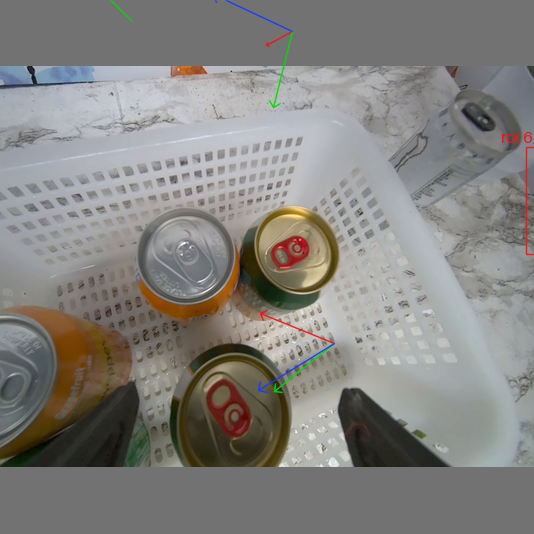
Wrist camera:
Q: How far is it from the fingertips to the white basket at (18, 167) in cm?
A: 18.6
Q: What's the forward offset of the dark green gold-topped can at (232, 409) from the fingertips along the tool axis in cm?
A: 0.6
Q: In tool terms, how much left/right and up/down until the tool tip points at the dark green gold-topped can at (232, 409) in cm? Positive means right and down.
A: (-0.3, +1.7)
